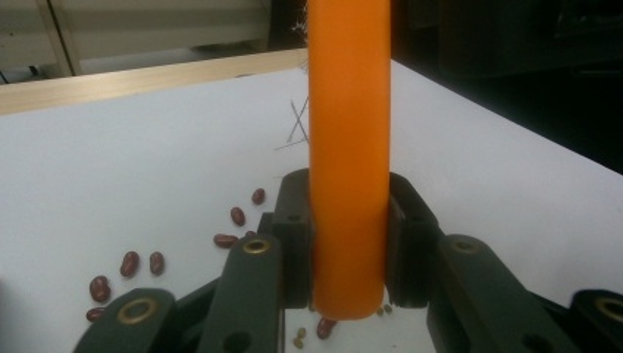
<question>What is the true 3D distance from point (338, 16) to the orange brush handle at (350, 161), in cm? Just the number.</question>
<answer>3.5</answer>
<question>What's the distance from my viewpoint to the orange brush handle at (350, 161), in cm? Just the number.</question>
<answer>8.3</answer>
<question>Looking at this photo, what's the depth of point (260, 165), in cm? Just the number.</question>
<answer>27.6</answer>
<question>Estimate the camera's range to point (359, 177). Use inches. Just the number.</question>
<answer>3.3</answer>
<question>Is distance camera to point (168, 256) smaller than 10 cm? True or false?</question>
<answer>False.</answer>
